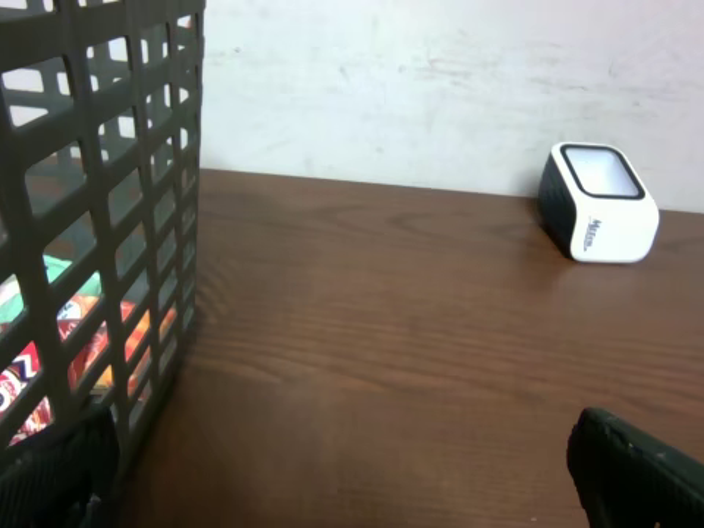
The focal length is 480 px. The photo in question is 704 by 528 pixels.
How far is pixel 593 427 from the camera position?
0.290ft

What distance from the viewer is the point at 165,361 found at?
0.27 meters

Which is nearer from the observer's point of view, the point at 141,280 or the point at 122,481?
the point at 141,280

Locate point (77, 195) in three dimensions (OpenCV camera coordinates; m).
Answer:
(-0.083, -0.021, 0.140)

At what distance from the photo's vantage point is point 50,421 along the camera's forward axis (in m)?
0.15

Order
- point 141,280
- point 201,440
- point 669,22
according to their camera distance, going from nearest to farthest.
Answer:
1. point 141,280
2. point 201,440
3. point 669,22

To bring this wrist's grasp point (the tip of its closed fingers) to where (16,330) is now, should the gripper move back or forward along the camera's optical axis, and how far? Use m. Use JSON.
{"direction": "forward", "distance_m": 0.028}

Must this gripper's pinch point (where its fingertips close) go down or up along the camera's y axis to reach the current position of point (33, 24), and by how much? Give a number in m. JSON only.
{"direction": "up", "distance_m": 0.091}

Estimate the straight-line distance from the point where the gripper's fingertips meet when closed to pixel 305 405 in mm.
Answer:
223

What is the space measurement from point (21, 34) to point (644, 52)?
1.979ft

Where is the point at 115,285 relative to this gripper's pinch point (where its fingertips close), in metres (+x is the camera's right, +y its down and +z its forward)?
(-0.087, -0.026, 0.083)

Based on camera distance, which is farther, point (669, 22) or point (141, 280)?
point (669, 22)

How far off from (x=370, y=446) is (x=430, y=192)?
0.39m

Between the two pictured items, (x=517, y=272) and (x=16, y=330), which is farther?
(x=517, y=272)

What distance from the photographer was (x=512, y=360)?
363 mm

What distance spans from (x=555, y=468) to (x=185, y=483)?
214 millimetres

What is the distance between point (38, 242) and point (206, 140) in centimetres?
50.5

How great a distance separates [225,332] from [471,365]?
0.19 m

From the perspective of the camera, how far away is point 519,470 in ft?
0.93

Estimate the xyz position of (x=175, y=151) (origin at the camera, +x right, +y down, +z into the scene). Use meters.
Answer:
(-0.082, -0.052, 0.218)

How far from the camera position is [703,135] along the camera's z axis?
0.57m

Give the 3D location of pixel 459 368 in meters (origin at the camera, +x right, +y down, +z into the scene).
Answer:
(0.079, 0.077, 0.351)

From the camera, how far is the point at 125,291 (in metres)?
0.19

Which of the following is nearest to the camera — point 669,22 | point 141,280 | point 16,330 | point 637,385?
point 16,330

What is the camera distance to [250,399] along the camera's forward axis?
1.013ft

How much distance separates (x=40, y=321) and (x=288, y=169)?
502 mm

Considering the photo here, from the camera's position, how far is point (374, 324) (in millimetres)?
385
